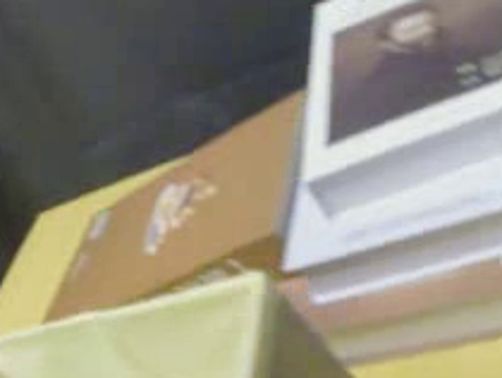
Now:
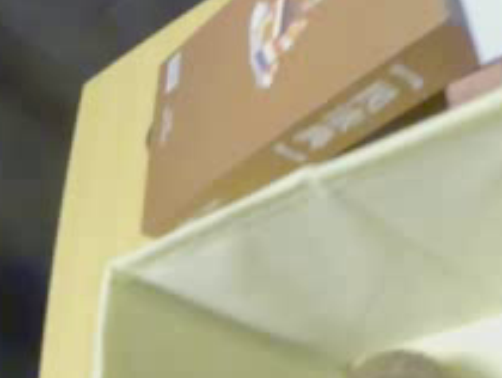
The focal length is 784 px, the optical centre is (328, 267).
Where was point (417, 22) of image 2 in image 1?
[256, 228]
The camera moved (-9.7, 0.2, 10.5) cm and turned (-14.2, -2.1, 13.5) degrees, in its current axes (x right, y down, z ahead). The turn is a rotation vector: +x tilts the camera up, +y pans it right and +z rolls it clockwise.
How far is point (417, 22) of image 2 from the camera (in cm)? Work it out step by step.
Match in image 1: (256, 228)
Lens distortion: too large to triangulate
Depth by eye ~ 38.4 cm
